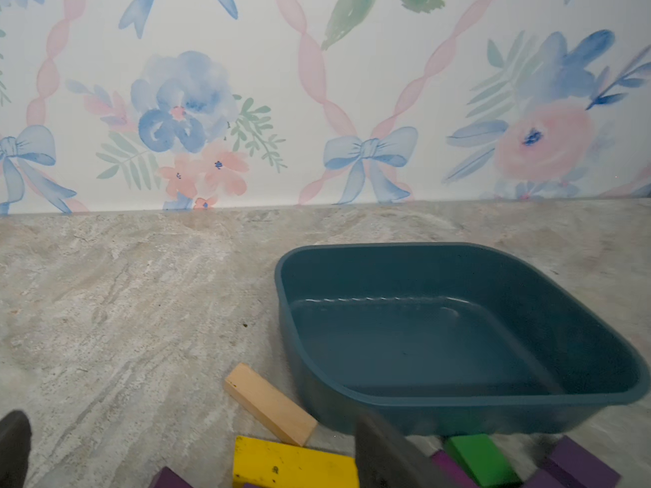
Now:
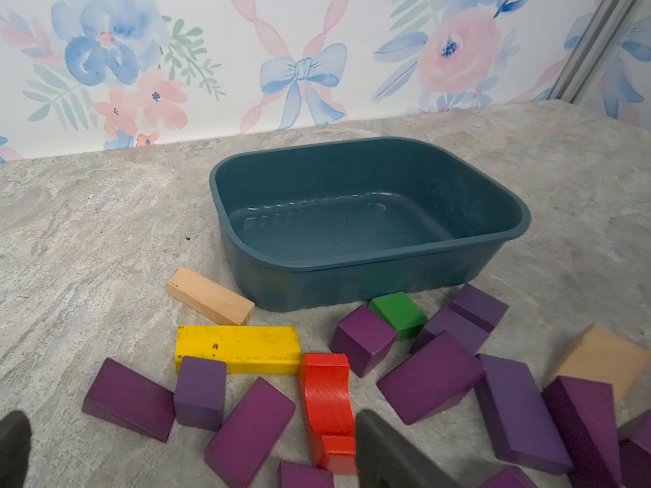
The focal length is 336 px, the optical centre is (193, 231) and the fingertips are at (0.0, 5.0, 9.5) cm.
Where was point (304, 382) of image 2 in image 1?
out of view
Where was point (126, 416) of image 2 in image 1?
out of view
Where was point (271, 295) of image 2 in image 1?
[335, 415]
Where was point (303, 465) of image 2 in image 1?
out of view
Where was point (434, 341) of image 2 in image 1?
out of view
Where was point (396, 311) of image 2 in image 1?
[481, 462]
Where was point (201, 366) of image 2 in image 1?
out of view
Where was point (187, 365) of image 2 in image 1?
out of view
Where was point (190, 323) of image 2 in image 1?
[247, 431]
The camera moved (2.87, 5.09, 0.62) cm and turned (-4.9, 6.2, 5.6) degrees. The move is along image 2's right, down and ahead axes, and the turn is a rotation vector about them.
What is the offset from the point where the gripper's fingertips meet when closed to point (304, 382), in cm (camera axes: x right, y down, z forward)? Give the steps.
Same point in image 1: out of view, so can't triangulate
Estimated depth: about 21.9 cm
Right of the camera: about 7.2 cm
Down from the camera: about 9.2 cm
From the fingertips = (right, down, depth) - fingertips = (7.2, 9.2, 21.9) - (0.0, 5.0, 9.5) = (7.2, 4.2, 12.4) cm
Is that point where the fingertips would close? no
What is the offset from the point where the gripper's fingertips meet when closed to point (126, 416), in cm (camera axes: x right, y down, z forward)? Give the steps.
Same point in image 1: out of view, so can't triangulate
Estimated depth: about 21.3 cm
Right of the camera: about -4.2 cm
Down from the camera: about 11.0 cm
From the fingertips = (right, down, depth) - fingertips = (-4.2, 11.0, 21.3) - (0.0, 5.0, 9.5) = (-4.2, 6.0, 11.8) cm
Is that point where the fingertips would close? no
